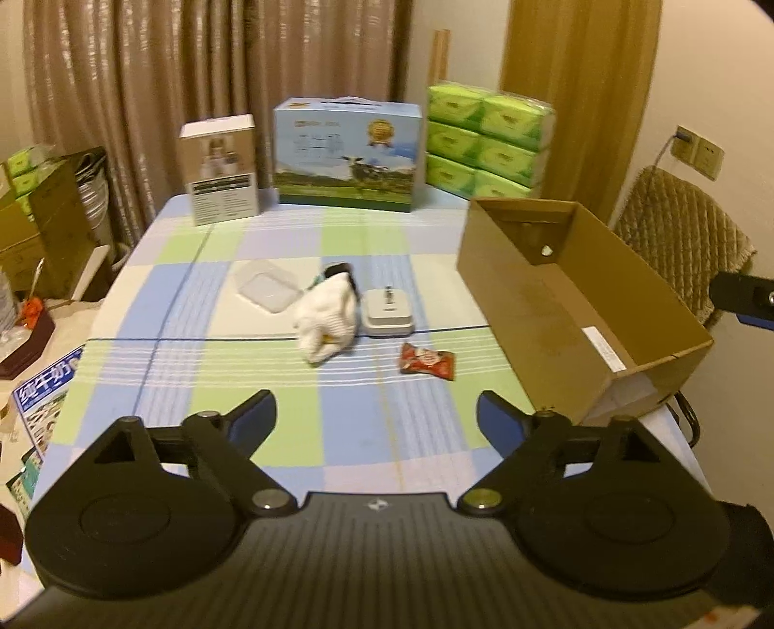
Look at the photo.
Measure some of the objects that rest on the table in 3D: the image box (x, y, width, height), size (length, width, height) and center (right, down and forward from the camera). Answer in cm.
1. white cloth: [294, 273, 63, 91], [8.0, 7.3, 6.0], [-7.3, 0.8, 43.0] cm
2. red snack packet: [399, 343, 56, 38], [6.6, 3.4, 1.5], [4.9, 5.7, 42.6] cm

